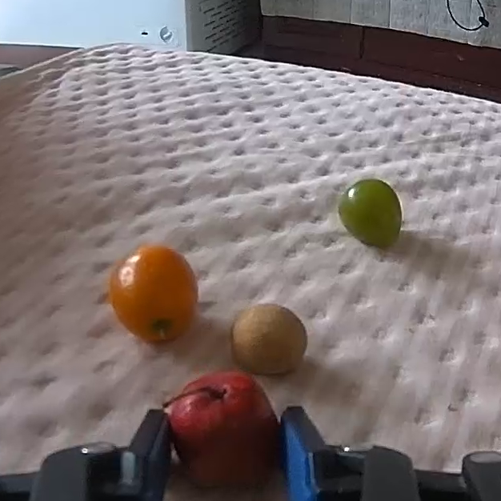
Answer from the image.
If the orange fruit located at (153, 292) is to end up where the brown round fruit located at (269, 350) is now, must it go right or left in the camera view?
Right.
If you ran np.fliplr on the photo, which side would the orange fruit located at (153, 292) appear on, right or left?
Right.
For a loop over y counting up from 0 in top-left-origin pixel coordinates, which is reached first, the brown round fruit located at (269, 350) or the green fruit located at (370, 212)?
The green fruit.
Scanning the photo from its right edge to its left, does the centre come before or after the green fruit located at (370, 212)?
After.
If the green fruit located at (370, 212) were shoved straight away from the small red fruit located at (222, 436), which way would it slide in the camera's view, right or left?
Right.
